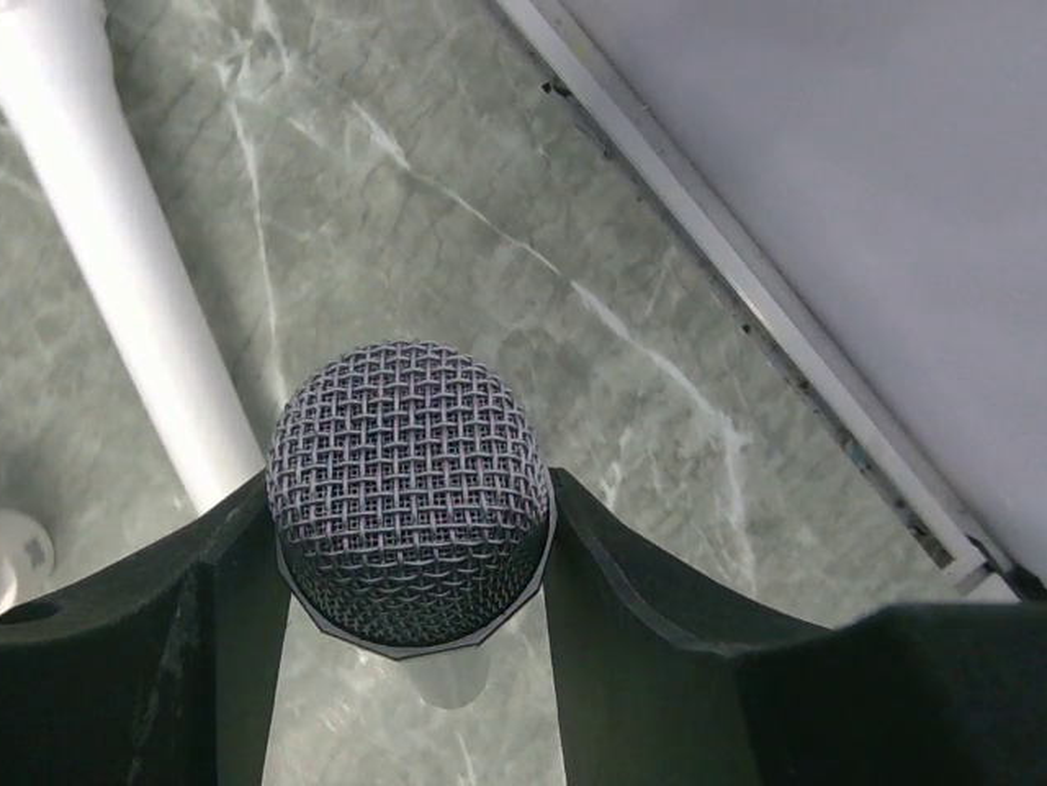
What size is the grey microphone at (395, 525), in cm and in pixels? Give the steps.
True span ≈ 4.9 cm
Opposite edges: (334, 636), (485, 366)
Span in the image = √((485 - 334)² + (636 - 366)²) = 309 px
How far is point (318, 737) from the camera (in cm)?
31.7
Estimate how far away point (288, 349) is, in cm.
28.6
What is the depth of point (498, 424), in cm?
10.7
